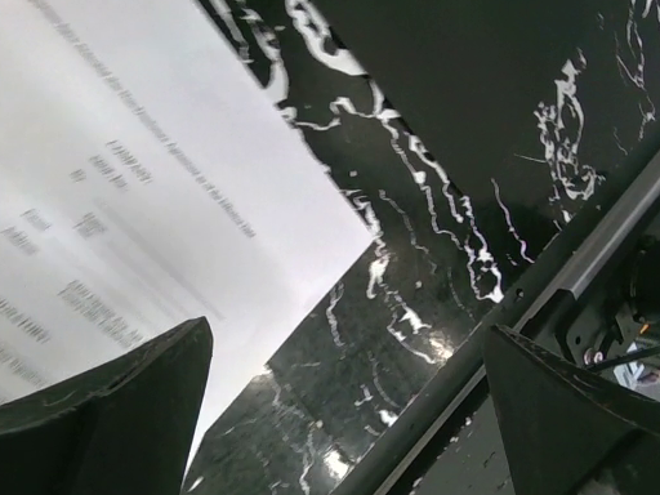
Estimate depth: the spot at pixel (346, 487). In mm, please.
268 mm.
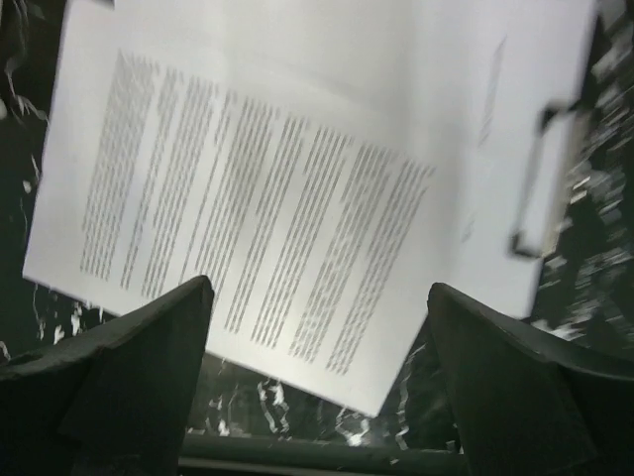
Estimate depth: the spot at pixel (246, 132). In mm, please.
259 mm.
